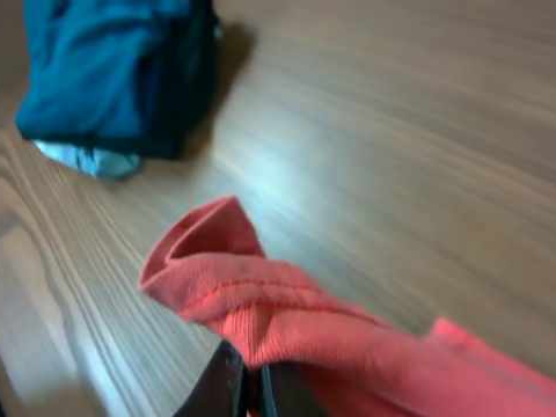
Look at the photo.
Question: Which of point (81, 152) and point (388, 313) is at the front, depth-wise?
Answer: Comparing point (81, 152) with point (388, 313), the nearer to the camera is point (388, 313).

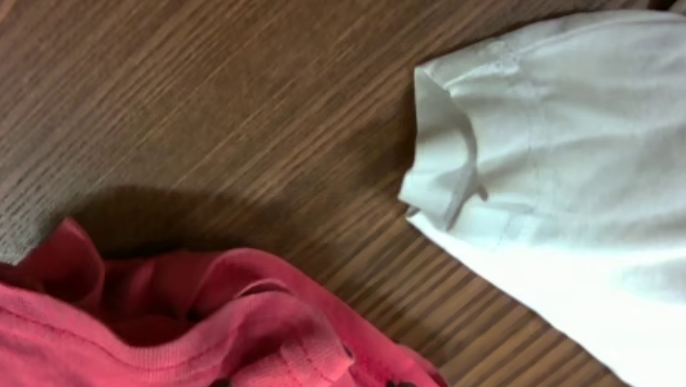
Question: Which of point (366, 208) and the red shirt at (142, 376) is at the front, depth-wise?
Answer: Comparing point (366, 208) with the red shirt at (142, 376), the nearer to the camera is the red shirt at (142, 376).

